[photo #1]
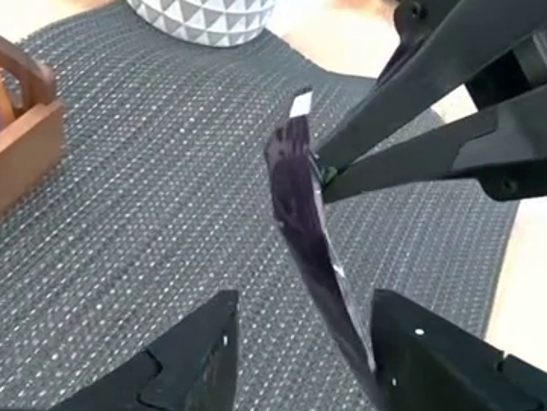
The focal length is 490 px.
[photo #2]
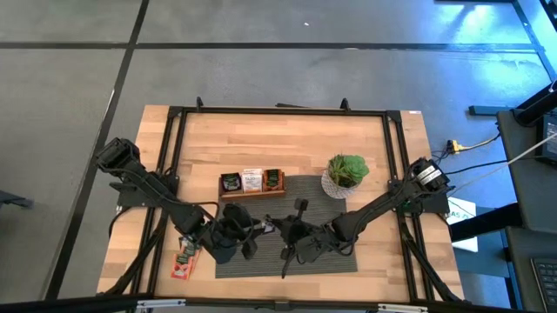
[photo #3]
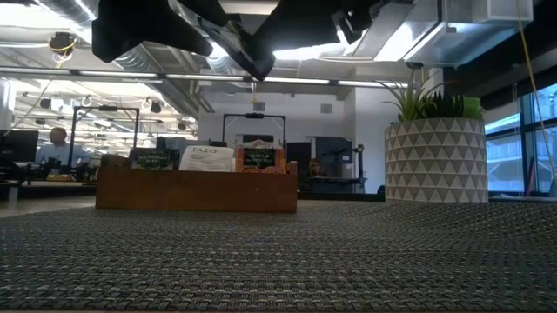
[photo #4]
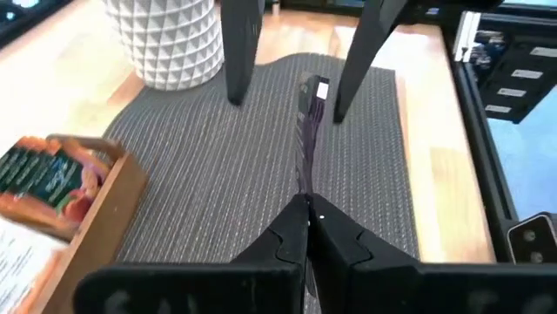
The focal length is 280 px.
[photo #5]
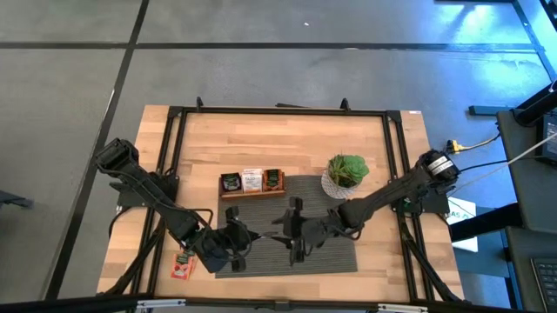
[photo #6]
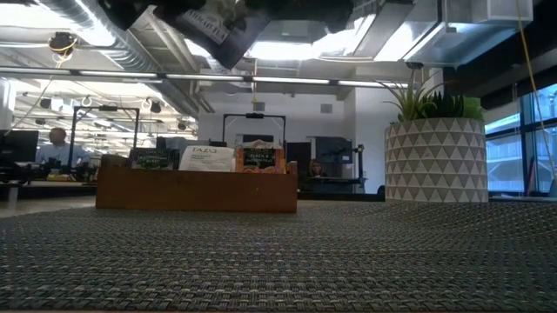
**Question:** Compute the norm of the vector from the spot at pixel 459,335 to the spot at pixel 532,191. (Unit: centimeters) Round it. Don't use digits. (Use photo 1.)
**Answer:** Eight centimetres

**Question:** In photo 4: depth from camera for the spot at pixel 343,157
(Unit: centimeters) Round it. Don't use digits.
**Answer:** Thirty-four centimetres

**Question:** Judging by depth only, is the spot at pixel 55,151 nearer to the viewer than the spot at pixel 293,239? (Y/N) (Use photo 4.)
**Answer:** N

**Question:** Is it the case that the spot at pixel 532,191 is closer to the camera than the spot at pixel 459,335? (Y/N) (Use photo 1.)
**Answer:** N

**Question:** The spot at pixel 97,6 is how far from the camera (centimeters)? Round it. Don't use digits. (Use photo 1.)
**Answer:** Thirty-eight centimetres

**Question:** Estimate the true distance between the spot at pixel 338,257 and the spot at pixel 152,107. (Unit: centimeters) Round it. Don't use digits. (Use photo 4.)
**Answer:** Thirty-eight centimetres

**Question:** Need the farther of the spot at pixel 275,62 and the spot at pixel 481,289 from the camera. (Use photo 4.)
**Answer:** The spot at pixel 275,62

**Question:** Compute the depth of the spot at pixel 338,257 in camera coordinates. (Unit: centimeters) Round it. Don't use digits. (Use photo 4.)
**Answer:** Seven centimetres

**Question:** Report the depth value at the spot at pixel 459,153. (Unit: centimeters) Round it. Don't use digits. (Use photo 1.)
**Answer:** Fourteen centimetres

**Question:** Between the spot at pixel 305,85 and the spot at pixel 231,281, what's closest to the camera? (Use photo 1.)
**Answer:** The spot at pixel 231,281

